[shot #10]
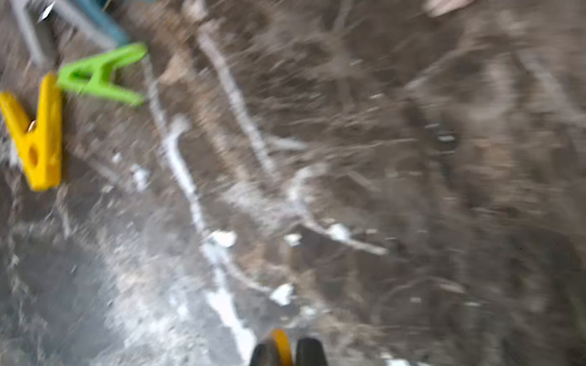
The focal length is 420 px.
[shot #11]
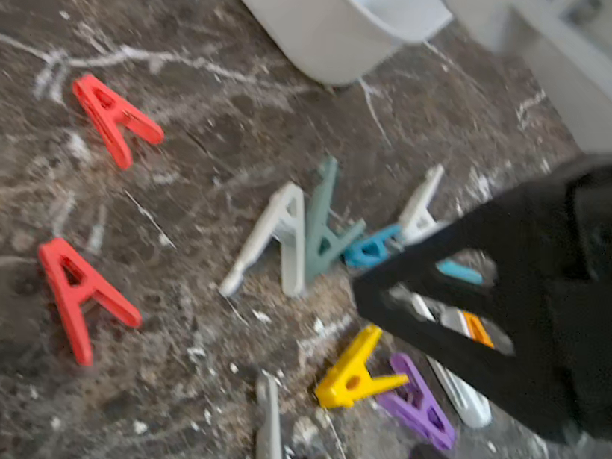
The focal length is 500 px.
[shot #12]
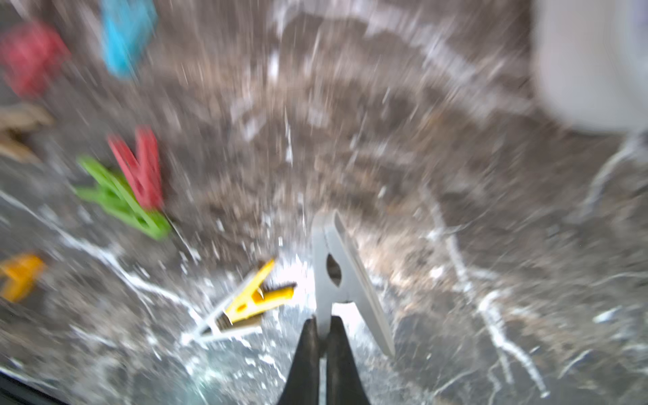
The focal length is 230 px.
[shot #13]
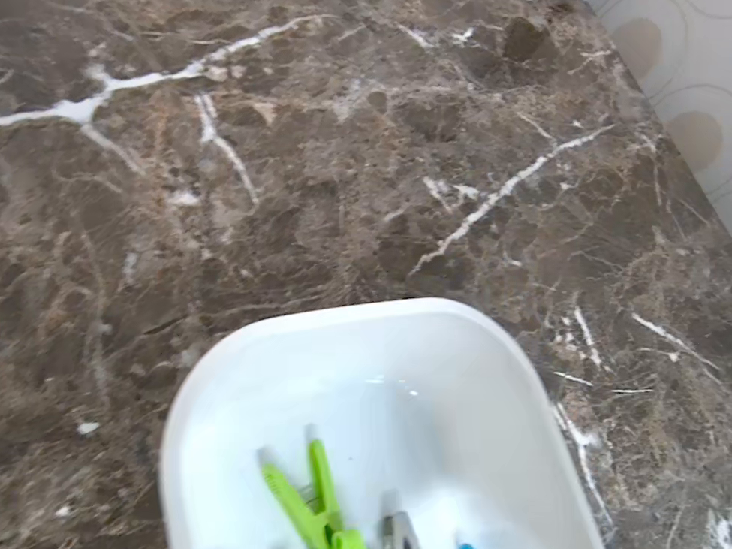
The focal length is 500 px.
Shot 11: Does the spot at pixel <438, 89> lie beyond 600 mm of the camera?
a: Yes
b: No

b

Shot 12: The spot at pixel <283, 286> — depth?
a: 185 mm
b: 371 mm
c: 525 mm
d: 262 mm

a

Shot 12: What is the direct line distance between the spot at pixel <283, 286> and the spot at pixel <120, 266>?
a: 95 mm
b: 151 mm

b

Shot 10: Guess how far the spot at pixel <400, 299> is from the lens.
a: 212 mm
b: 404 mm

a

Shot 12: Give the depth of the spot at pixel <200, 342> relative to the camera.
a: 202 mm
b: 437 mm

a

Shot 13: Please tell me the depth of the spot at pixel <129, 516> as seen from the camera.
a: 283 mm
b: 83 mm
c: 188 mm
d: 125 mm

c

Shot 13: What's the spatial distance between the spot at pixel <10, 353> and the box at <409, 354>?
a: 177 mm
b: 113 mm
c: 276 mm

a

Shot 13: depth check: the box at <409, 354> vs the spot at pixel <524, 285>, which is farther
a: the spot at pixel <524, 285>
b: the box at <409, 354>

a

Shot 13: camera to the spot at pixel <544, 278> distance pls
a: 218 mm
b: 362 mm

b

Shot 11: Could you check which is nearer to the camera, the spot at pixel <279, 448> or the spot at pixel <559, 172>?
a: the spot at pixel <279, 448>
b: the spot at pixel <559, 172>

b

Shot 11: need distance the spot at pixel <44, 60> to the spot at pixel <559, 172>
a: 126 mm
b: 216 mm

b

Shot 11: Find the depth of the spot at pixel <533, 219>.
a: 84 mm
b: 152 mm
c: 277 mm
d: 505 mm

b

